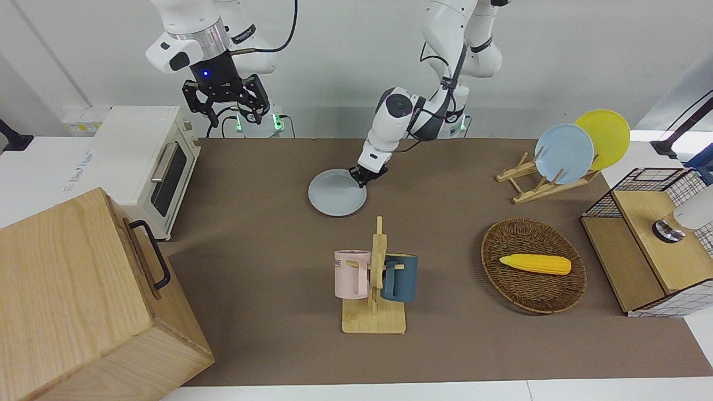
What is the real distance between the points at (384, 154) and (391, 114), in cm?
13.0
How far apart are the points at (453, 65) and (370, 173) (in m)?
0.381
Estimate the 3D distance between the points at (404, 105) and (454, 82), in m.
0.159
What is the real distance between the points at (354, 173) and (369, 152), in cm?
12.3
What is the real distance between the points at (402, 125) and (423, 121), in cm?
9.0
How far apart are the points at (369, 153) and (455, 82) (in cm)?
28.8
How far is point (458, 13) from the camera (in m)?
0.811
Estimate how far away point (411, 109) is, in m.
0.835
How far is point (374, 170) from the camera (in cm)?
91.5
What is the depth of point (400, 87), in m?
0.919
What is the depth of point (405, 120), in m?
0.836
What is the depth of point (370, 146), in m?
0.922
